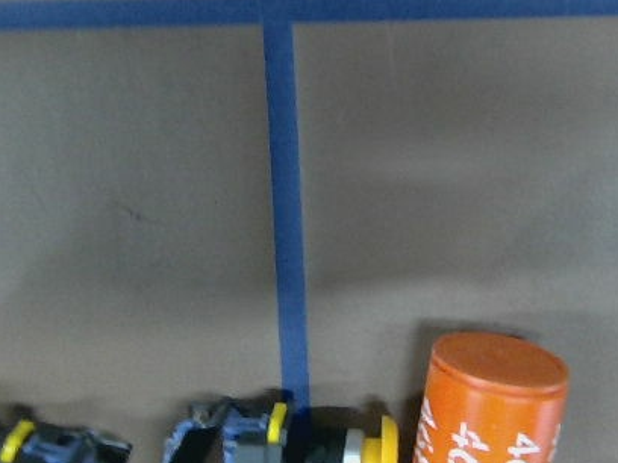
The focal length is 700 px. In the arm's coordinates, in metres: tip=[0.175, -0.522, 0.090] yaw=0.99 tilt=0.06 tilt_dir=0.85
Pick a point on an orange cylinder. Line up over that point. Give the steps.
Orange cylinder: at (494, 401)
Spot straight below the gripper: (408, 312)
Offset right in the picture ≈ 0.023 m
Offset up in the picture ≈ -0.016 m
Picture right, in the arm's axes = (cos(yaw), sin(yaw)) = (cos(0.99), sin(0.99)) = (0.549, 0.836)
Picture up, in the arm's axes = (-sin(yaw), cos(yaw)) = (-0.836, 0.549)
Move = offset right × picture right + offset up × picture up = 0.023 × (0.549, 0.836) + (-0.016) × (-0.836, 0.549) = (0.026, 0.010) m
Target = tip + move = (0.175, -0.522) + (0.026, 0.010) = (0.201, -0.512) m
Length of the move = √(0.026² + 0.010²) = 0.028 m
Lined up before the move (within 0.02 m)? 0.028 ≥ 0.02, so no
